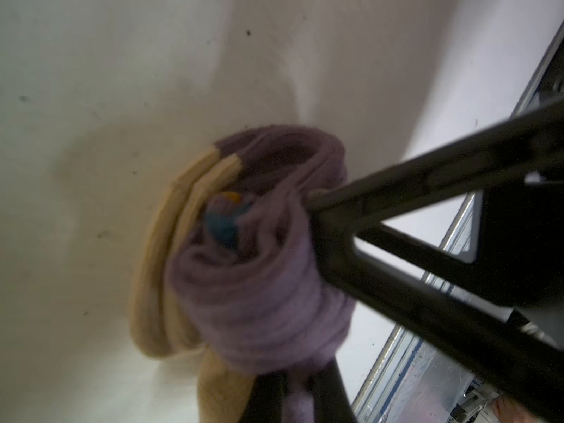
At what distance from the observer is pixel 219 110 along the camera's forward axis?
75mm

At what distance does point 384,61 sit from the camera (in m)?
0.100

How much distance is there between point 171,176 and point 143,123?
0.050 ft

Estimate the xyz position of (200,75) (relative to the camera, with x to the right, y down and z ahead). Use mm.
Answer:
(-23, -36, 69)

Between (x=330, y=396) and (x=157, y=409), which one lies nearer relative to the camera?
(x=330, y=396)

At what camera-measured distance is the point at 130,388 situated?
0.310 ft

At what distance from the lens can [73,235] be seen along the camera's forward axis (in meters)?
0.068

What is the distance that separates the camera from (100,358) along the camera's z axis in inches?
3.34

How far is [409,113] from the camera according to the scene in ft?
0.394

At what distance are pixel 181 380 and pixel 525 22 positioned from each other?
28.5 centimetres

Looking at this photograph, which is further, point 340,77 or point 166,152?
point 340,77

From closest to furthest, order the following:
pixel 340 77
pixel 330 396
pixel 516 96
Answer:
pixel 330 396, pixel 340 77, pixel 516 96

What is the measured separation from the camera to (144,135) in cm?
6.8

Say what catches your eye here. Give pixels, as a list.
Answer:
- purple sock (253,279)

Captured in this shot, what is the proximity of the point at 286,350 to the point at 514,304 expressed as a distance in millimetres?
90

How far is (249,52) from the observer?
73mm

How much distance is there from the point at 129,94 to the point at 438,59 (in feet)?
0.459

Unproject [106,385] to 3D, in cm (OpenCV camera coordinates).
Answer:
(-6.3, 5.8, 8.9)
